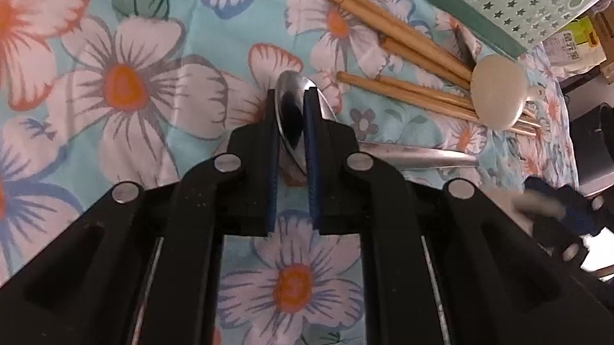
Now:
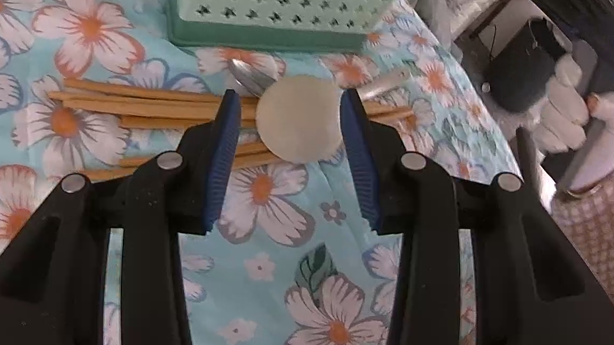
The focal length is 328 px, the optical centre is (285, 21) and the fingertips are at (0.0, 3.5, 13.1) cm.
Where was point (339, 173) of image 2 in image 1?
[502, 148]
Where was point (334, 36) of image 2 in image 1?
[508, 40]
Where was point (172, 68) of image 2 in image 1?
[416, 12]
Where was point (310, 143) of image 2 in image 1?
[498, 115]
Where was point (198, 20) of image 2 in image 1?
out of view
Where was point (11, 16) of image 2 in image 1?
out of view
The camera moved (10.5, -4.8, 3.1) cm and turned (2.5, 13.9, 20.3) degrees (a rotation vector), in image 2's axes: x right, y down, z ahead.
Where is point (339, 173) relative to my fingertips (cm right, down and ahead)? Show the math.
Match in image 1: (502, 148)
Lens distortion: too large to triangulate
Estimated depth: about 19.9 cm
Right of the camera: about 3.6 cm
Down from the camera: about 10.0 cm
Offset = (right, down, depth) - fingertips = (3.6, 10.0, 19.9) - (0.0, 3.5, 13.1) = (3.6, 6.5, 6.8) cm
Is that point where the fingertips would close? no
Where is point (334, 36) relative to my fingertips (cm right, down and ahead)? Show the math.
Match in image 1: (508, 40)
Lens distortion: too large to triangulate
Estimated depth: about 28.3 cm
Right of the camera = (x - centre x) * depth / focal length = (334 - 285) * 28.3 / 328 = 4.2 cm
Down from the camera = (y - centre y) * depth / focal length = (36 - 21) * 28.3 / 328 = 1.3 cm
Offset = (right, down, depth) - fingertips = (4.2, 1.3, 28.3) - (0.0, 3.5, 13.1) = (4.2, -2.2, 15.2) cm
Is that point where the fingertips would close? no
